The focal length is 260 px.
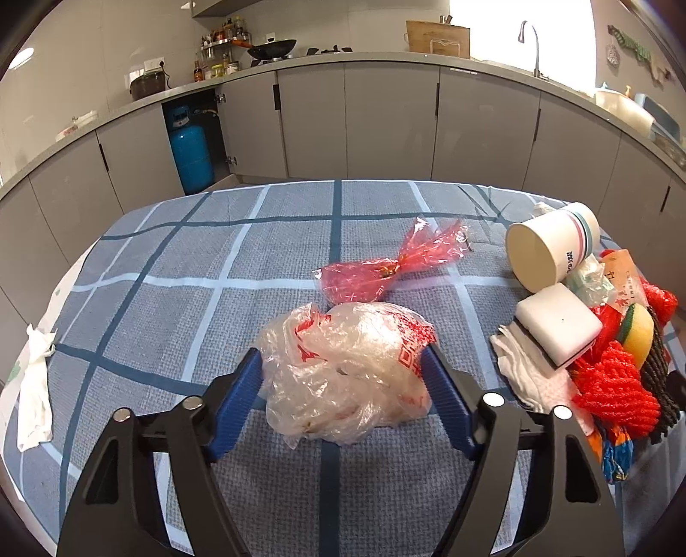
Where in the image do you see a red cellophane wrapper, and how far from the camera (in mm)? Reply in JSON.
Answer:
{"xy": [386, 265], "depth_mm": 193}

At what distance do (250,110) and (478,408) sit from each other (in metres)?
1.657

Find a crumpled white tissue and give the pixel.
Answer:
(34, 385)

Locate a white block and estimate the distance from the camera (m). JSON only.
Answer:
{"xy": [558, 325], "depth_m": 0.125}

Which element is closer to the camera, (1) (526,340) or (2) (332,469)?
(2) (332,469)

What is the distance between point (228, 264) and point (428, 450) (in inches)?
9.13

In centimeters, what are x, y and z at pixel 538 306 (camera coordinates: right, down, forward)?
(13.3, 1.7, 14.0)

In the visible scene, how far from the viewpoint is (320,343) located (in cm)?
10.7

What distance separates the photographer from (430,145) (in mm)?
1011

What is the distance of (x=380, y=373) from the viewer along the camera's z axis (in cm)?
10.5

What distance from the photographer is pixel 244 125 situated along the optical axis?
1.329m

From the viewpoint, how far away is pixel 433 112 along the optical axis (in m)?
0.901

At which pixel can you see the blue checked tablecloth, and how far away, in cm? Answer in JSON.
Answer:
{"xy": [172, 265], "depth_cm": 24.6}

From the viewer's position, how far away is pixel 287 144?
4.344ft

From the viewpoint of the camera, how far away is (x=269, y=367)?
0.106m

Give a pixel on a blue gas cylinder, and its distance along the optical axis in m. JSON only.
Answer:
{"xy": [191, 154], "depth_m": 1.328}

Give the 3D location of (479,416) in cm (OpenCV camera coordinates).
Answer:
(4.3, 4.2, 6.6)

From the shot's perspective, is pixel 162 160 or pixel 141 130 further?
pixel 162 160

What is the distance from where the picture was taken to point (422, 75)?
2.637 ft

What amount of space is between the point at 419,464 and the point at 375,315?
9.0cm

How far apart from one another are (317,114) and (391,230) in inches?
46.03

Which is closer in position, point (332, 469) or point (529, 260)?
point (332, 469)
